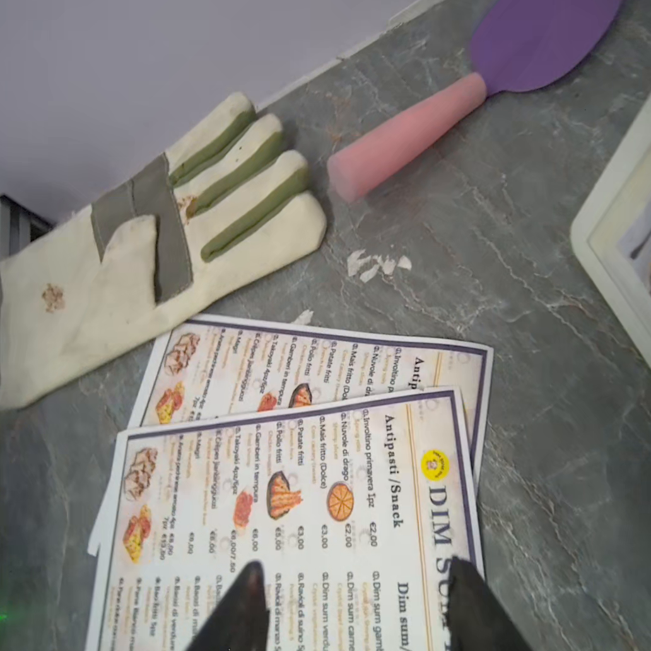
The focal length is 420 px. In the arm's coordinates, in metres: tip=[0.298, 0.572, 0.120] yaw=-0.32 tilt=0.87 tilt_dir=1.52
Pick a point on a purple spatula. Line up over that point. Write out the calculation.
Purple spatula: at (546, 23)
Where the gripper would land: (423, 556)
Gap right in the image: about 0.084 m
Gap up in the image: about 0.259 m
Image right, in the arm's axes = (cos(yaw), sin(yaw)) = (cos(-0.32), sin(-0.32)) = (0.949, -0.315)
Image up, in the arm's axes = (-sin(yaw), cos(yaw)) = (0.315, 0.949)
Move = gap right * image right + gap up * image up = 0.084 * (0.949, -0.315) + 0.259 * (0.315, 0.949) = (0.161, 0.219) m
Goal = tip + move = (0.298, 0.572) + (0.161, 0.219) = (0.459, 0.791) m
Distance to move = sqrt(0.161^2 + 0.219^2) = 0.272 m
Already lined up (within 0.02 m)? 0.272 >= 0.02, so no
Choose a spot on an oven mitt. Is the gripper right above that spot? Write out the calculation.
Oven mitt: at (214, 217)
Where the gripper would land: (423, 556)
Gap right in the image: about -0.125 m
Gap up in the image: about 0.183 m
Image right, in the arm's axes = (cos(yaw), sin(yaw)) = (cos(-0.32), sin(-0.32)) = (0.949, -0.315)
Image up, in the arm's axes = (-sin(yaw), cos(yaw)) = (0.315, 0.949)
Move = gap right * image right + gap up * image up = -0.125 * (0.949, -0.315) + 0.183 * (0.315, 0.949) = (-0.061, 0.213) m
Goal = tip + move = (0.298, 0.572) + (-0.061, 0.213) = (0.237, 0.785) m
Distance to move = sqrt((-0.061)^2 + 0.213^2) = 0.222 m
Lined up (within 0.02 m)? 0.222 >= 0.02, so no
